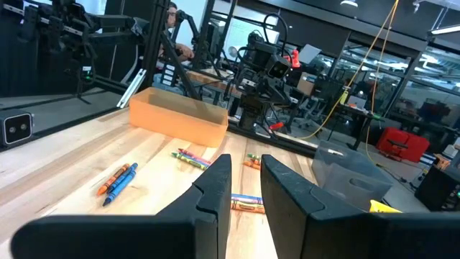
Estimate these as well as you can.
Operator: With the camera looking straight north, which compass direction, east or west, leads from the red crayon located at (182,151) toward the blue crayon located at (112,195)?
1: east 2: west
Robot: 2: west
Operator: Which side of the image is free of the blue crayon located at (112,195), left or right?
1: right 2: left
Robot: 1: right
Operator: Which direction, left or right, do you sweep the red crayon located at (182,151) to get it closer to the gripper, as the camera sees it?
1: right 2: left
Robot: 1: right
